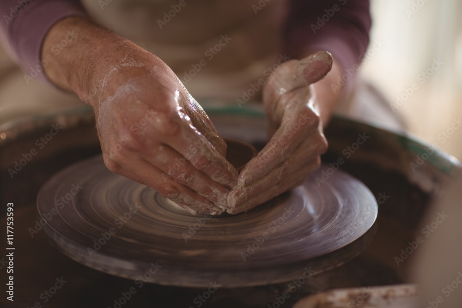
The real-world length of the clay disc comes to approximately 10.8 in.
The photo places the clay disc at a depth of 22.2 in.
